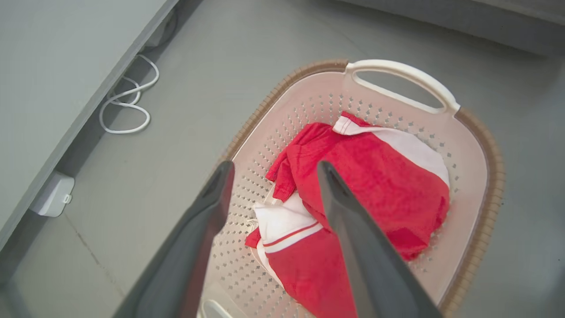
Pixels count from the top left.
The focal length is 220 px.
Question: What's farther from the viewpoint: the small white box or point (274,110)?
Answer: Checking the small white box against point (274,110), the farther from the camera turns out to be the small white box.

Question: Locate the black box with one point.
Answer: This image doesn't seem to have a black box in it.

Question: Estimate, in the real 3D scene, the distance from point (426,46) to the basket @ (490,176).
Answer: The distance of point (426,46) from the basket @ (490,176) is about 31.1 cm.

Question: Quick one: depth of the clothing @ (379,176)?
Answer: The camera sees the clothing @ (379,176) at a depth of 25.6 cm.

